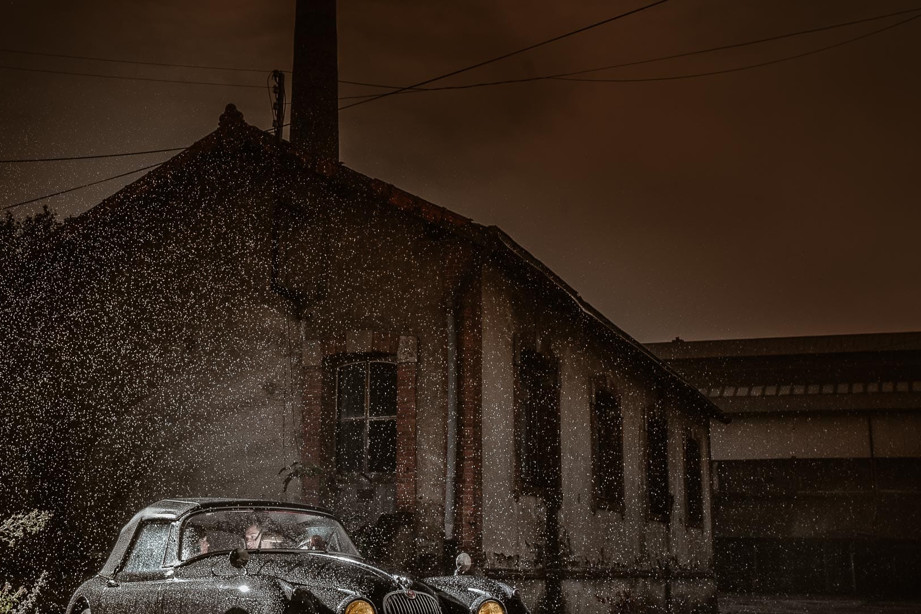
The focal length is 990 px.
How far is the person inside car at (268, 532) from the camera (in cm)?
728.9
